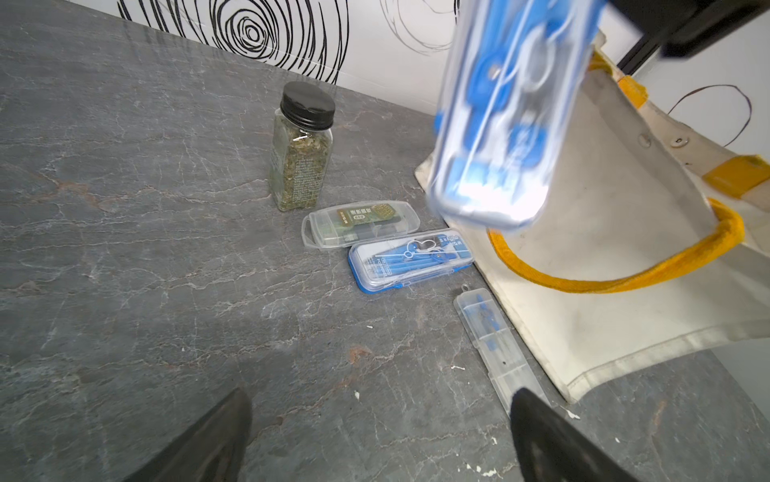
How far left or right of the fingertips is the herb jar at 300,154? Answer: 2.7in to the left
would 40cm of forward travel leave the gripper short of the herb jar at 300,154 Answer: nope
